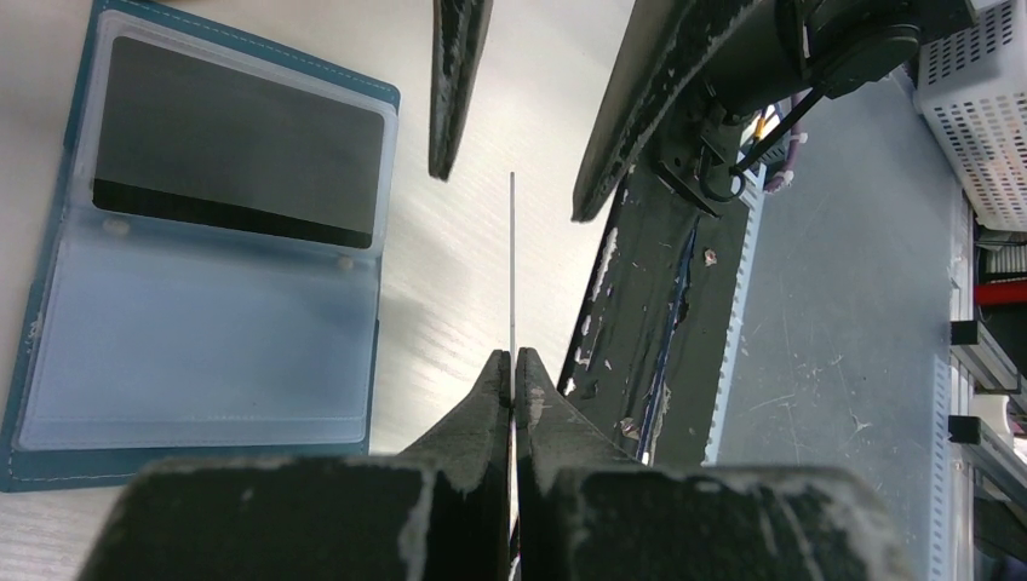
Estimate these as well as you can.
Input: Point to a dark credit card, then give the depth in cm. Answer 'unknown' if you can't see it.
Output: (239, 143), 18 cm
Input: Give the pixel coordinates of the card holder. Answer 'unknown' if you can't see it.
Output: (200, 260)
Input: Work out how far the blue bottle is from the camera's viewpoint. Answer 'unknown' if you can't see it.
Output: unknown
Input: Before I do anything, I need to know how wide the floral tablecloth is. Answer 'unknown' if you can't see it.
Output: unknown
